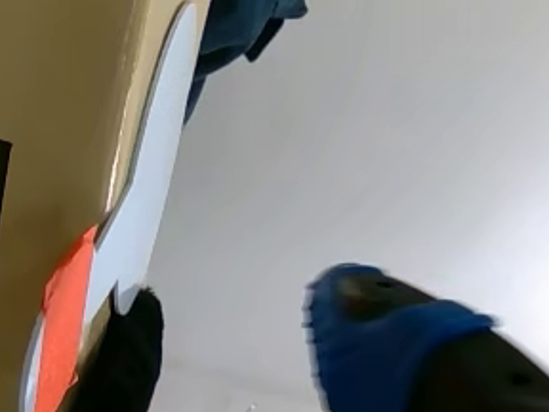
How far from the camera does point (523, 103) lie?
1339mm

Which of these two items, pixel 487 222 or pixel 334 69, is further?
pixel 487 222

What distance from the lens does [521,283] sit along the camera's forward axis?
1.773 m

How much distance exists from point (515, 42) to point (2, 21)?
1215 millimetres

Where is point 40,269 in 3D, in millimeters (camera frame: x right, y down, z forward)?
(-40, 11, 124)

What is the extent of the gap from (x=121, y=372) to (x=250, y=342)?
2220mm

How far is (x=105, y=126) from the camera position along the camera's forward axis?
0.396 feet

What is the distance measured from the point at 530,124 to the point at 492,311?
667mm

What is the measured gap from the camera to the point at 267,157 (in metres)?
1.572

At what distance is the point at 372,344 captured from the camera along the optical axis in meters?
0.104

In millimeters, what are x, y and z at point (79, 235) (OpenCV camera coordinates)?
(-33, 5, 124)

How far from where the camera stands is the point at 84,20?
117mm

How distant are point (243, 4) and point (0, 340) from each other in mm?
460

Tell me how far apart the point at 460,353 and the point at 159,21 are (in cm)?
7.5

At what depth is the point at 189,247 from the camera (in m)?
1.928

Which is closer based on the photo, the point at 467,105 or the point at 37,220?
the point at 37,220

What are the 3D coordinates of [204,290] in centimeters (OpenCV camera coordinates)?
(-19.9, 24.1, 210.5)

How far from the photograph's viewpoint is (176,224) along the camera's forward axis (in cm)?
185.2

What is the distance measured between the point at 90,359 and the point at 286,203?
1.550m

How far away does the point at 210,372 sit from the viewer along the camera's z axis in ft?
8.578

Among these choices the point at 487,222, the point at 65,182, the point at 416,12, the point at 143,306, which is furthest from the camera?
the point at 487,222

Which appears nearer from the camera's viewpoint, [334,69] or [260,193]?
[334,69]

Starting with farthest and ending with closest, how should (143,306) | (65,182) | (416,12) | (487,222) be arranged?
1. (487,222)
2. (416,12)
3. (143,306)
4. (65,182)
